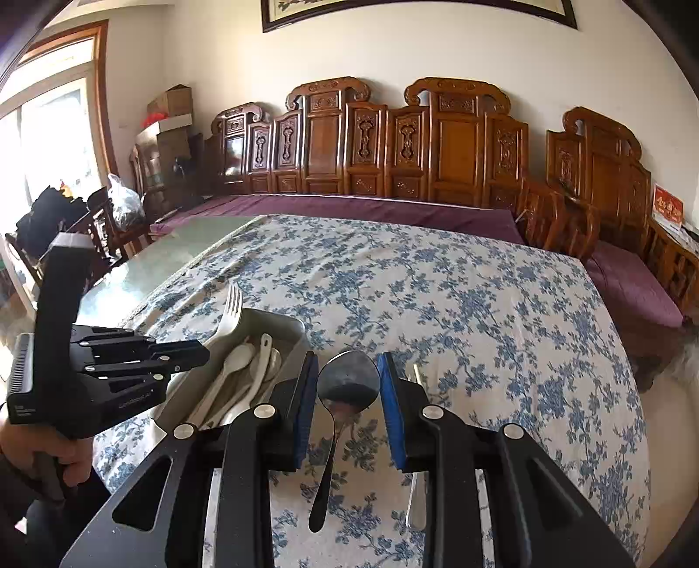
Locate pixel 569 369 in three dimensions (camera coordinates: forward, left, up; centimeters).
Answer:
(28.3, -32.4, -10.9)

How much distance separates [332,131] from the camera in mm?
1259

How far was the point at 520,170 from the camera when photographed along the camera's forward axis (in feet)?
3.155

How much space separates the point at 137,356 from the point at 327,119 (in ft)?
4.839

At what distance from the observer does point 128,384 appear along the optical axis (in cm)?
11.6

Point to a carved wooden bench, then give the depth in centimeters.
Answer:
(393,144), 117.1 centimeters

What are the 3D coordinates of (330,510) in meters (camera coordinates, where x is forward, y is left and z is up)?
(0.195, 0.016, -0.204)

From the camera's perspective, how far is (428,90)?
971mm

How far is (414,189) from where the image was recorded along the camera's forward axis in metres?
1.216

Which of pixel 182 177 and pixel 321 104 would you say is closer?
pixel 321 104

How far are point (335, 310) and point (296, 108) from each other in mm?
1417

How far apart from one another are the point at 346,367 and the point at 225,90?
213.4 cm

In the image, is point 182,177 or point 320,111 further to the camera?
point 182,177

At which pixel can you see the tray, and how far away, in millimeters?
[292, 326], 346 millimeters

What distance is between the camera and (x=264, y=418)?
74 millimetres

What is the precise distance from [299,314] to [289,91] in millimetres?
1525

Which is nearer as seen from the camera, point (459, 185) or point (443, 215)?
point (443, 215)

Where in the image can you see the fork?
(231,310)

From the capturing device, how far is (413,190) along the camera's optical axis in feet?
4.001

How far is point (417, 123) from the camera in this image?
1080 millimetres

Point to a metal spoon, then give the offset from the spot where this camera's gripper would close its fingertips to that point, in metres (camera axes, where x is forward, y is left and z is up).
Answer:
(347,385), offset (-0.018, 0.001, -0.002)
